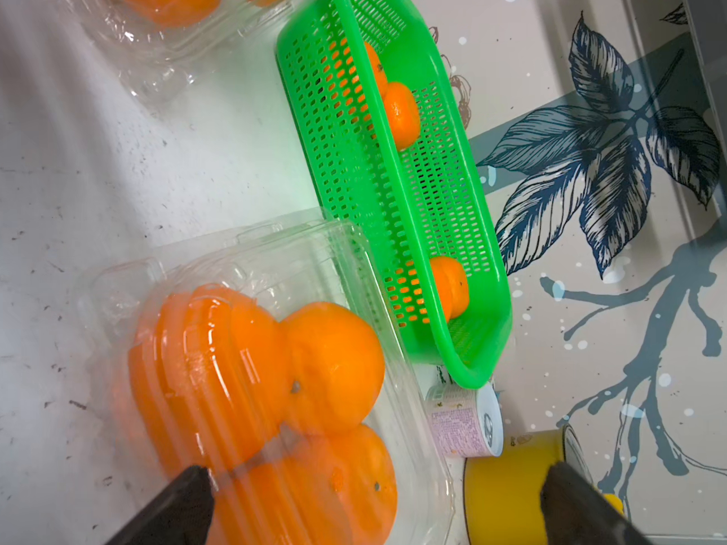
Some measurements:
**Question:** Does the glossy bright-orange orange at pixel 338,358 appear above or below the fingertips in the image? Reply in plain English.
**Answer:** In the image, the glossy bright-orange orange at pixel 338,358 is above the fingertips.

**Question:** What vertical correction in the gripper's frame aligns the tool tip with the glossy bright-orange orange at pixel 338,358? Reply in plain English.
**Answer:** The up/down offset of the glossy bright-orange orange at pixel 338,358 from the tool axis, in the gripper frame, is 46 mm down.

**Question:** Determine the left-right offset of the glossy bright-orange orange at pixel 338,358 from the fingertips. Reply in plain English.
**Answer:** It comes to 23 mm left.

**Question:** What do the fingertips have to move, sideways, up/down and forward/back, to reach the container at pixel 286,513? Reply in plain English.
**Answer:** Go 37 mm left, 58 mm down and 29 mm forward.

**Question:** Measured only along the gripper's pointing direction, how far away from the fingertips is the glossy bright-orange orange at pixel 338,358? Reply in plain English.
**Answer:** 101 mm.

